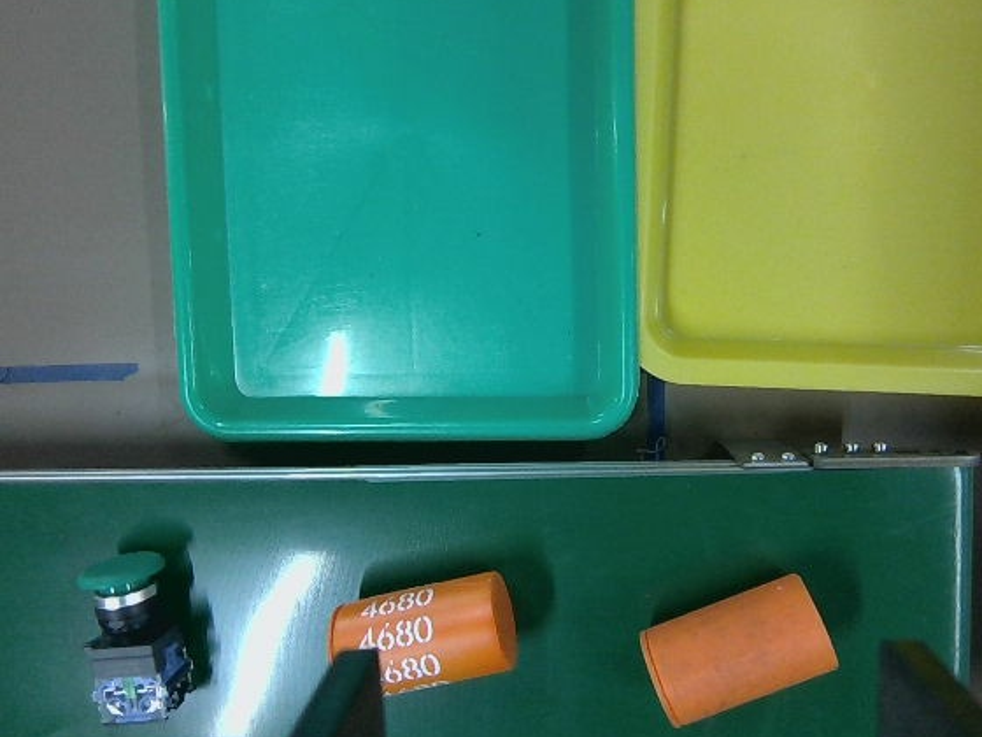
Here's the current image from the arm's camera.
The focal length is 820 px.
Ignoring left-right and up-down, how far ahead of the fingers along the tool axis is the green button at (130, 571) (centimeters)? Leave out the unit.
23.5

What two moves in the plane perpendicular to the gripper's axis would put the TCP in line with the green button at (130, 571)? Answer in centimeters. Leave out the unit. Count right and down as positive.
(-22.7, 6.9)

